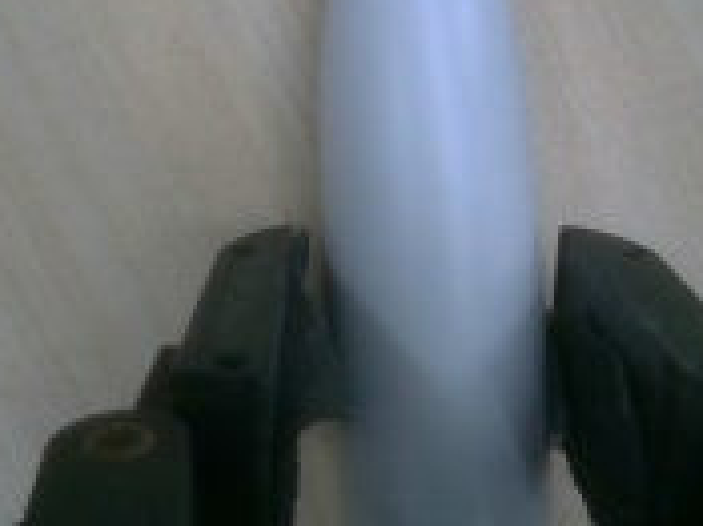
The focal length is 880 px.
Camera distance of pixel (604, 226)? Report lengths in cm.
about 11.8 cm
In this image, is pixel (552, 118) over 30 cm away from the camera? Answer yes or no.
no
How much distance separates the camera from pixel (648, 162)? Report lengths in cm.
about 11.7 cm
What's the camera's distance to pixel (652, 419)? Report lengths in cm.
about 7.4 cm
